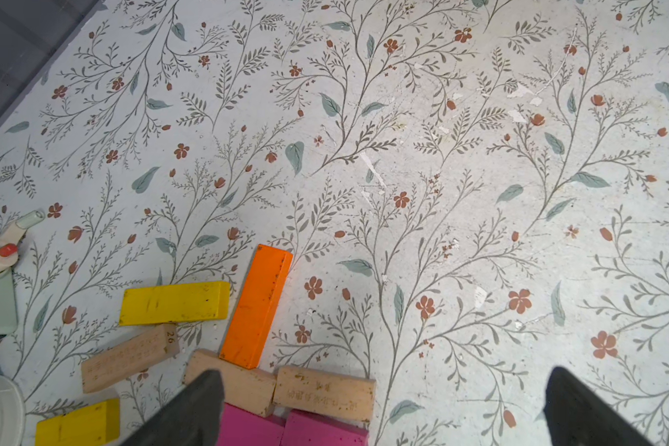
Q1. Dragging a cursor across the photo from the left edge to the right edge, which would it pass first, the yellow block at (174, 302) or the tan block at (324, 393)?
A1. The yellow block.

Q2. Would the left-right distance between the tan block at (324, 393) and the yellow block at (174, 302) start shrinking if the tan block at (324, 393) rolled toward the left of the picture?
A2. Yes.

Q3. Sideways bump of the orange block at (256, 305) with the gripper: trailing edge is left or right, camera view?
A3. Right.

